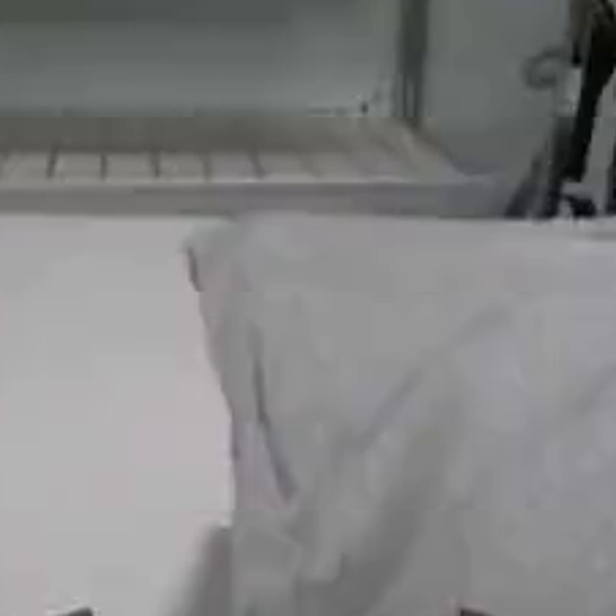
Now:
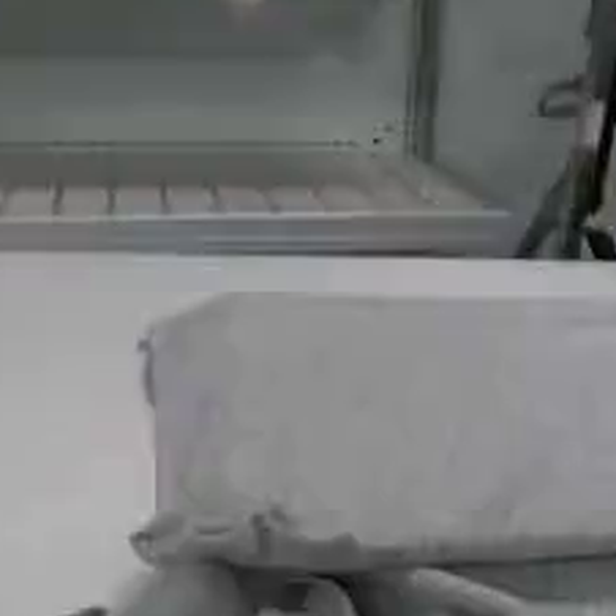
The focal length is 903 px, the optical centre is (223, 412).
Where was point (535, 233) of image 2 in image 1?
[520, 198]
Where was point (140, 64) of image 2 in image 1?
[133, 30]
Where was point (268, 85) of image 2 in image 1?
[259, 52]
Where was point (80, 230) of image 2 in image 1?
[74, 195]
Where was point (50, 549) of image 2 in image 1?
[48, 479]
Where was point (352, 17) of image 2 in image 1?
out of view
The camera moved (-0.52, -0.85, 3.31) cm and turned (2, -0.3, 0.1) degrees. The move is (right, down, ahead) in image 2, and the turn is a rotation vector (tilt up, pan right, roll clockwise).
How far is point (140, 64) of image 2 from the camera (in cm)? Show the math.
Match in image 1: (133, 30)
Lens distortion: small
Without the rotation = (133, 30) rotated by (-2, 0.3, -0.1) degrees = (138, 67)
Parallax in y = 67 − 64 = 3 px, too small to triangulate
Depth by eye ≈ 120.1 cm
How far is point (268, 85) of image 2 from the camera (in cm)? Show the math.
Match in image 1: (259, 52)
Lens distortion: small
Without the rotation = (259, 52) rotated by (-2, 0.3, -0.1) degrees = (263, 88)
Parallax in x = 263 − 268 = -5 px, too small to triangulate
Depth by eye ≈ 123.1 cm
